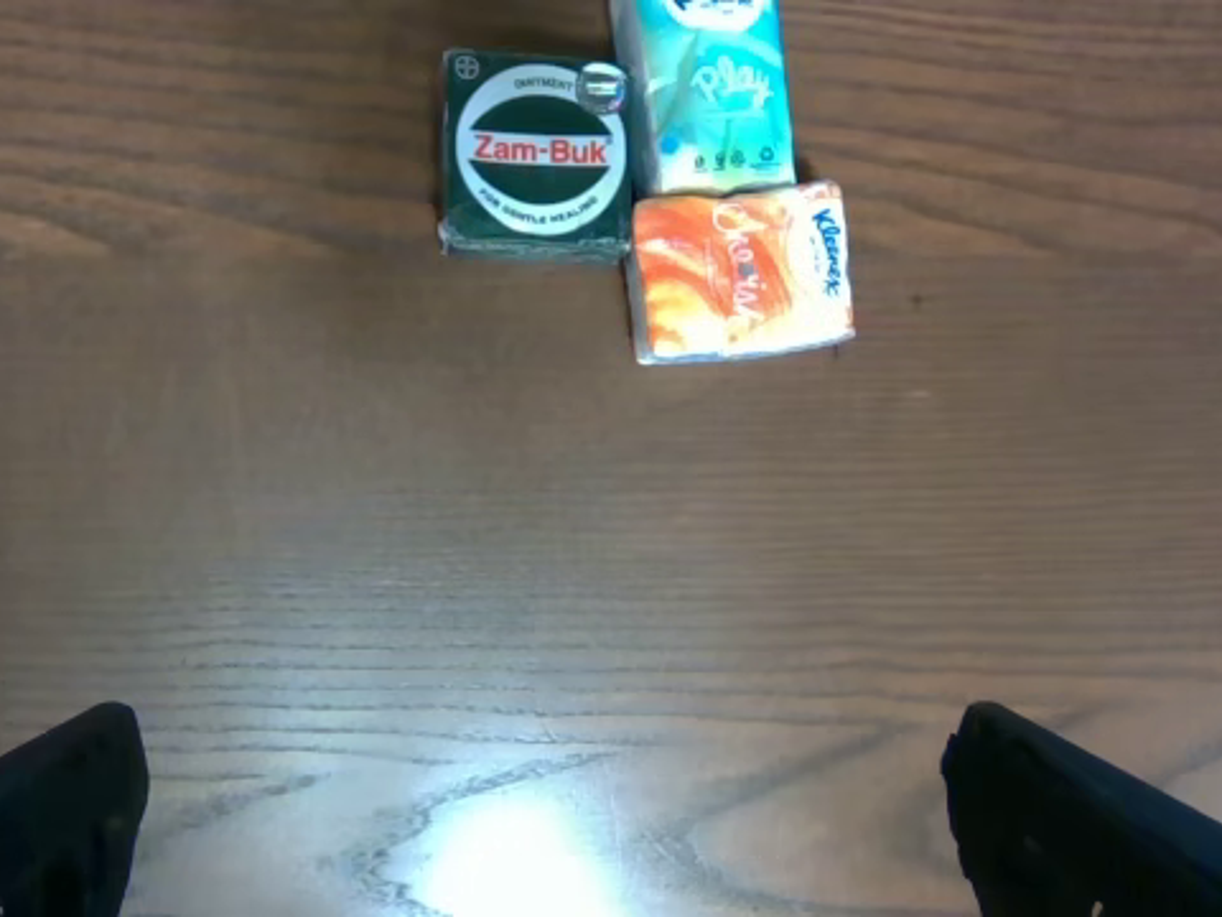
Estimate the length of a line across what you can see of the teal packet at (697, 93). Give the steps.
Physical size: about 5.1 cm
Endpoints: (629, 101), (784, 85)
Size in pixels = sqrt((784 - 629)^2 + (101 - 85)^2) = 156 px
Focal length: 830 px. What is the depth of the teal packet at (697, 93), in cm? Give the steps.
Distance from the camera = focal length * physical size / size in pixels = 830 * 5.1 / 156 = 27.1 cm
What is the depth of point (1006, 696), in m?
0.322
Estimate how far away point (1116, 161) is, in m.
0.321
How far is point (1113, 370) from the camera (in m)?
0.324
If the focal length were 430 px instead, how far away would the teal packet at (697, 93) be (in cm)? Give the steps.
Distance from the camera = focal length * physical size / size in pixels = 430 * 5.1 / 156 = 14.1 cm
